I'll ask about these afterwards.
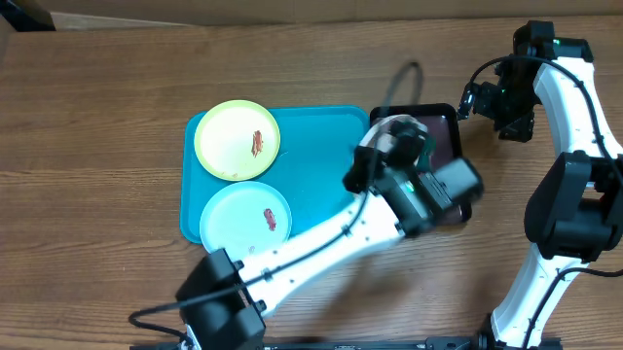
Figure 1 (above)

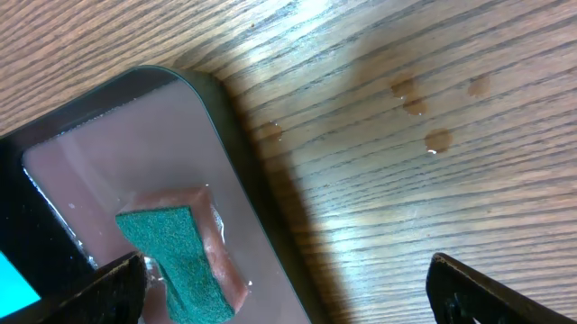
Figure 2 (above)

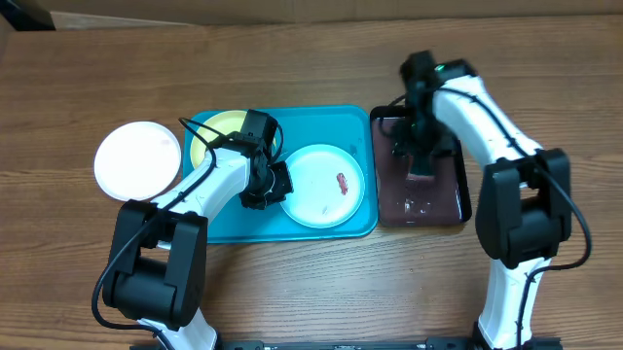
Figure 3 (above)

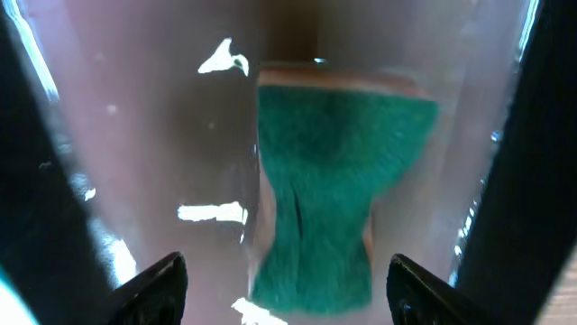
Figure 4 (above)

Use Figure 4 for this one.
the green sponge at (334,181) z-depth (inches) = 3.6
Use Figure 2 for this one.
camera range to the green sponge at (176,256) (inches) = 7.1
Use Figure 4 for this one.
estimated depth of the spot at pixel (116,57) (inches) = 3.8
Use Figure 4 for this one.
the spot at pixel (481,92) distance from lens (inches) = 4.3
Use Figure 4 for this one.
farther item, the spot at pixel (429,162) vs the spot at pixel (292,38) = spot at pixel (429,162)
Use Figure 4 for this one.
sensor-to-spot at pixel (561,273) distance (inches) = 4.1
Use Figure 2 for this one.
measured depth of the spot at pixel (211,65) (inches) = 6.2
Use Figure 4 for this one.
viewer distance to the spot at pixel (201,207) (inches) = 5.0
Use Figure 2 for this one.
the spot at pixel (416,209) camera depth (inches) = 6.7
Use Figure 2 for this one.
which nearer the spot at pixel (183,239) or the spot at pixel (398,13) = spot at pixel (398,13)
